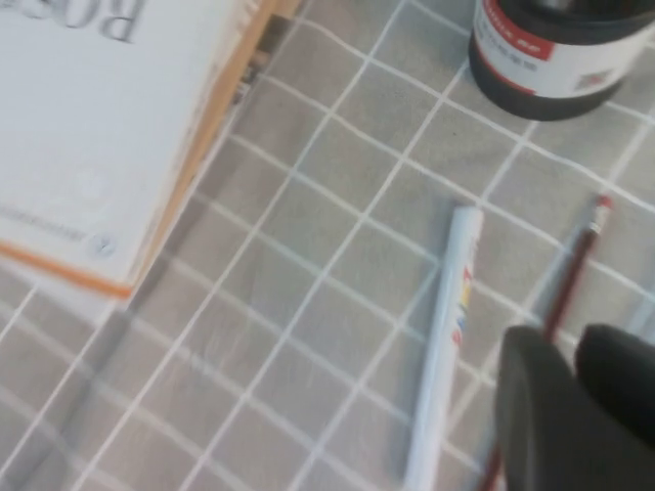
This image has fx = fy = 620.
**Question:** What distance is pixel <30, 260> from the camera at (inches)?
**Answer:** 12.7in

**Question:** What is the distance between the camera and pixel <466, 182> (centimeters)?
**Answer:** 33.0cm

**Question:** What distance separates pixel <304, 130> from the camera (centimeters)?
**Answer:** 35.1cm

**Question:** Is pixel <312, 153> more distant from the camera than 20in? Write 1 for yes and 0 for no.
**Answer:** 0

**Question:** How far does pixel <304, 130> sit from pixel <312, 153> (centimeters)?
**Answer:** 1.5cm

